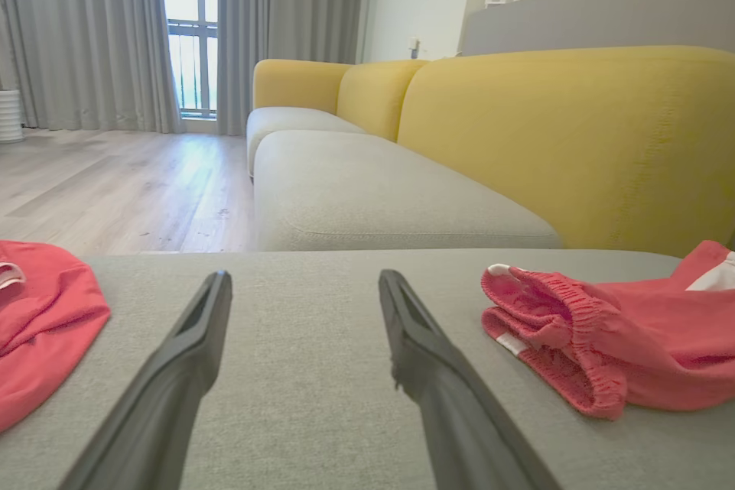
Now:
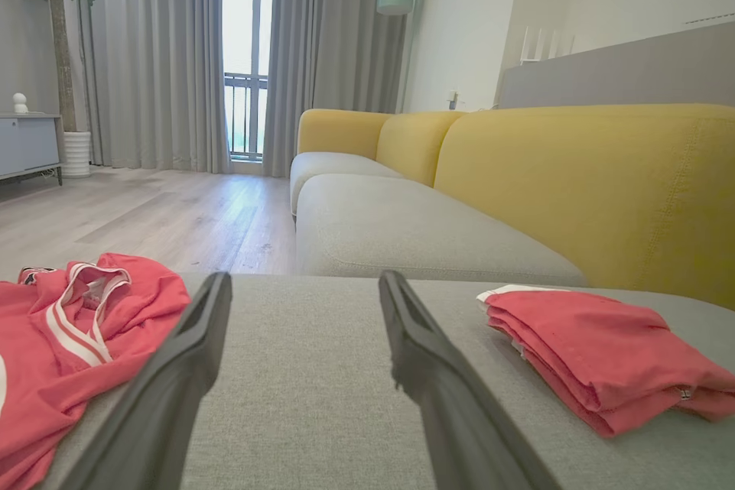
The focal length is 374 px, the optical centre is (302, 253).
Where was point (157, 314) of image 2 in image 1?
[53, 325]
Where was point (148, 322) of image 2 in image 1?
[40, 337]
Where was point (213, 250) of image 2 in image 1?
[165, 218]
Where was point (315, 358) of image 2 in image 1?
[265, 374]
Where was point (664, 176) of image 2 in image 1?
[645, 125]
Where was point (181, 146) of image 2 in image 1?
[126, 103]
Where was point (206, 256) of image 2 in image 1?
[156, 225]
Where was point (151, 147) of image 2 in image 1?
[92, 106]
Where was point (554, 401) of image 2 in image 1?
[565, 410]
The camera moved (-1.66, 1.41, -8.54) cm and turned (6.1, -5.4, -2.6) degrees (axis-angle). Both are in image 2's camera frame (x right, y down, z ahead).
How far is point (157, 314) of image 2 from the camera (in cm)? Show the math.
In image 1: (53, 325)
Lens distortion: small
With the camera's turn undone = (53, 325) rotated by (-6.1, 5.4, 2.6) degrees = (92, 352)
Shift in x = 92 - 157 = -65 px
Pixels from centre = 92 - 302 = -210 px
Depth = (focal length × move right - pixels from centre × move ahead) / shift = (374 × (-1.66) - (-210) × (-8.54)) / (-65) = (-620.84 - 1793.4) / (-65) = -2414.24 / (-65) = 37.1 cm
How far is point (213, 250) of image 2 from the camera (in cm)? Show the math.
In image 1: (165, 218)
Lens distortion: small
With the camera's turn undone = (165, 218) rotated by (-6.1, 5.4, 2.6) degrees = (205, 253)
Shift in x = 205 - 213 = -8 px, too small to triangulate
Depth by eye ≈ 168.8 cm
